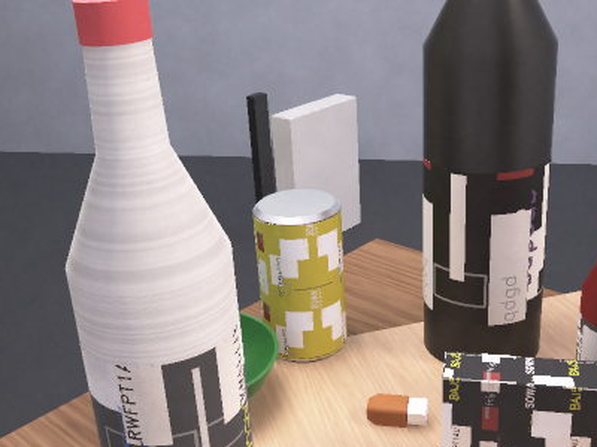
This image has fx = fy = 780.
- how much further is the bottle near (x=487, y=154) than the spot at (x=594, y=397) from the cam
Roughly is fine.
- 9cm
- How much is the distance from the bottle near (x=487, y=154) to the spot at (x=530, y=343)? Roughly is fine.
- 16cm
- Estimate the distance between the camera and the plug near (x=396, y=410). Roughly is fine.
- 52cm
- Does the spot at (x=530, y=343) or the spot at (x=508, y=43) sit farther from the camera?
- the spot at (x=530, y=343)
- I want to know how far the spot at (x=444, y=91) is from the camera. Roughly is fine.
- 52cm
